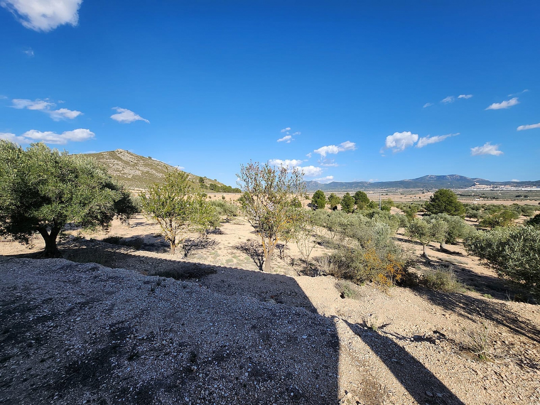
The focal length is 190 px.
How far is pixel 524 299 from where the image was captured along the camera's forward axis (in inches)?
376

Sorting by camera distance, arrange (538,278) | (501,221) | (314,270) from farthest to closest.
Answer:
(501,221), (314,270), (538,278)

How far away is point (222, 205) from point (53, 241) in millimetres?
26618

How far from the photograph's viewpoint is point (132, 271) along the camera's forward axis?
28.8 feet

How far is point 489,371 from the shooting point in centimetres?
478

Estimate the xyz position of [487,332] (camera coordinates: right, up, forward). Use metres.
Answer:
(6.67, -3.97, 5.93)

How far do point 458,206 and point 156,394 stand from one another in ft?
166

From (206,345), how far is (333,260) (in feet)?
33.9

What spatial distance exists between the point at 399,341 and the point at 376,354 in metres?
1.36

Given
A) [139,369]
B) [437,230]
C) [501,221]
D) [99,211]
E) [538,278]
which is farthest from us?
[501,221]

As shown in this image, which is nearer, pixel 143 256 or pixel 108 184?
pixel 143 256

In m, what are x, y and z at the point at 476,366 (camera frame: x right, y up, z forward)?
(5.26, -4.19, 4.95)

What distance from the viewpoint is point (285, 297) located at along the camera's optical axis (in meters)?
9.23

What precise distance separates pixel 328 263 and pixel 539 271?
8938mm

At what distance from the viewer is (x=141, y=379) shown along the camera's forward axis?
364 cm

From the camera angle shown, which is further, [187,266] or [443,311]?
[187,266]

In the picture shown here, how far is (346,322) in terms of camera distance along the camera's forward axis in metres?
7.21

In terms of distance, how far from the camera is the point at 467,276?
14.5 m

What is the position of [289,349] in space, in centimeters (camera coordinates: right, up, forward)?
(50, -374, 493)

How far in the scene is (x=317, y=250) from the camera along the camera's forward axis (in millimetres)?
20047

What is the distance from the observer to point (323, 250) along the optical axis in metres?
19.9

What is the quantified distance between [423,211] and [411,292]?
50.7 metres

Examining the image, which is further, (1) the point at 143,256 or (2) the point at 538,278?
(1) the point at 143,256
